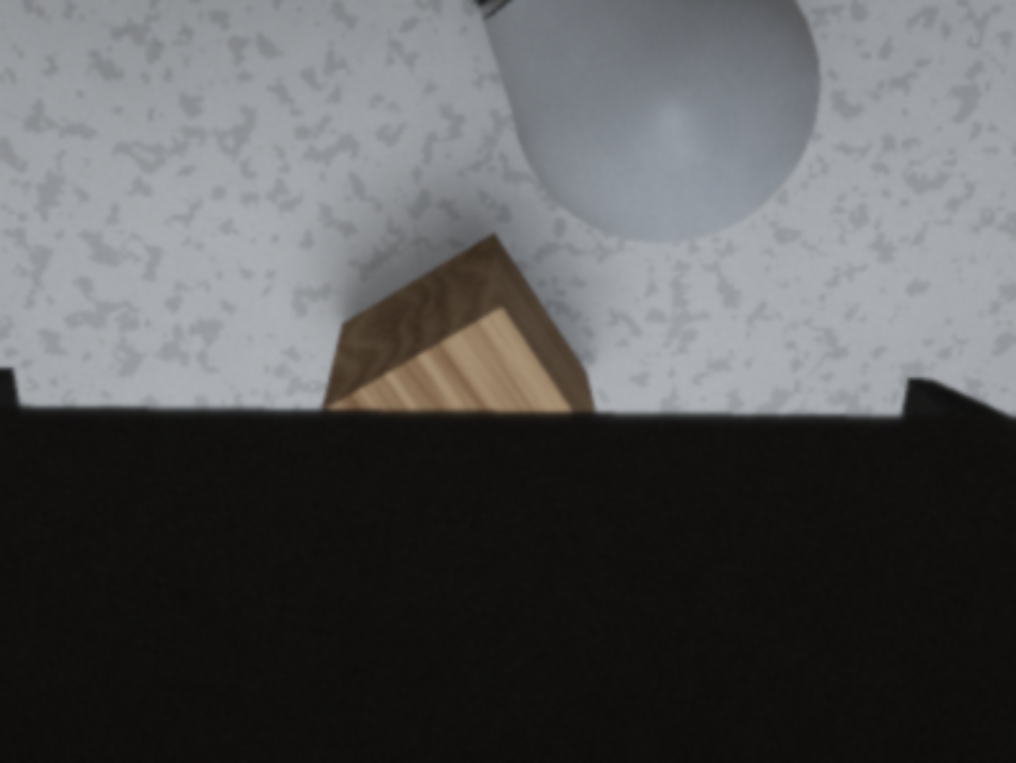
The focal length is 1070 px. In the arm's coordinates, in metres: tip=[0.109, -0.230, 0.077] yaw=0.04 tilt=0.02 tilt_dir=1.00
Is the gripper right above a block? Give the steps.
Block: pixel (458, 345)
Where the gripper would land: (460, 163)
Error right in the picture ≈ 0.000 m
Error up in the picture ≈ -0.023 m
Picture right, in the arm's axes = (cos(yaw), sin(yaw)) = (cos(0.04), sin(0.04)) = (0.999, 0.040)
Picture up, in the arm's axes = (-sin(yaw), cos(yaw)) = (-0.040, 0.999)
Move = error right * picture right + error up * picture up = 0.000 * (0.999, 0.040) + (-0.023) * (-0.040, 0.999) = (0.001, -0.023) m
Goal = tip + move = (0.109, -0.230) + (0.001, -0.023) = (0.110, -0.253) m
Distance to move = sqrt(0.001^2 + (-0.023)^2) = 0.023 m
Lined up (within 0.02 m)? 0.023 >= 0.02, so no
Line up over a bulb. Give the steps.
Bulb: pixel (621, 45)
Where the gripper would land: (460, 163)
Error right in the picture ≈ 0.024 m
Error up in the picture ≈ 0.033 m
Picture right, in the arm's axes = (cos(yaw), sin(yaw)) = (cos(0.04), sin(0.04)) = (0.999, 0.040)
Picture up, in the arm's axes = (-sin(yaw), cos(yaw)) = (-0.040, 0.999)
Move = error right * picture right + error up * picture up = 0.024 * (0.999, 0.040) + 0.033 * (-0.040, 0.999) = (0.023, 0.034) m
Goal = tip + move = (0.109, -0.230) + (0.023, 0.034) = (0.132, -0.196) m
Distance to move = sqrt(0.023^2 + 0.034^2) = 0.041 m
Already lined up (within 0.02 m)? 0.041 >= 0.02, so no
